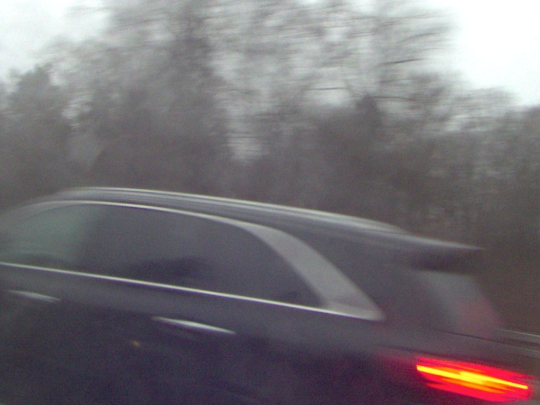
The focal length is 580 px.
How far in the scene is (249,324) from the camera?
8.71ft

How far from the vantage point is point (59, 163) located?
18861 mm

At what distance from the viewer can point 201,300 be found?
9.64ft

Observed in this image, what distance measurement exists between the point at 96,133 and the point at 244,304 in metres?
21.0

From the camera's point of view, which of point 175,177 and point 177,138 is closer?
point 177,138

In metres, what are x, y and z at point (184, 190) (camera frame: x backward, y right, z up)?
(-25.31, -3.79, 0.51)

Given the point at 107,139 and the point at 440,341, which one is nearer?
the point at 440,341

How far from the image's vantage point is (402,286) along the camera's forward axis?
2.43 m

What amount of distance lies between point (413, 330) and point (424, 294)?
0.85ft

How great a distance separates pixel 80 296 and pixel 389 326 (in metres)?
1.46

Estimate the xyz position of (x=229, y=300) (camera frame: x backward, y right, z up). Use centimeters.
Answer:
(-263, -18, -43)

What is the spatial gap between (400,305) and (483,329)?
38 cm

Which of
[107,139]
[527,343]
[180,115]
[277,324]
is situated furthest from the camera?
[180,115]

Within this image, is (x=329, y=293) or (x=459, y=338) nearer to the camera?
(x=459, y=338)

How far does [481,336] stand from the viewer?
2326 mm

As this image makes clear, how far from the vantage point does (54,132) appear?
19.1 meters

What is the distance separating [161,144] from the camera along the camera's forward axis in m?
24.4

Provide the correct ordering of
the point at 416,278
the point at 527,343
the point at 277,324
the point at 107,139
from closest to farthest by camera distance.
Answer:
the point at 527,343 < the point at 416,278 < the point at 277,324 < the point at 107,139

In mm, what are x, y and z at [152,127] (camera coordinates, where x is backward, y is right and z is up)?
(-23286, -4774, 2909)

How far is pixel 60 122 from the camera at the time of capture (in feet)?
64.4

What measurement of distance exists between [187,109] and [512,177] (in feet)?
75.0

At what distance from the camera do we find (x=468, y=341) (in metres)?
2.13

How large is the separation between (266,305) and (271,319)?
0.19 metres
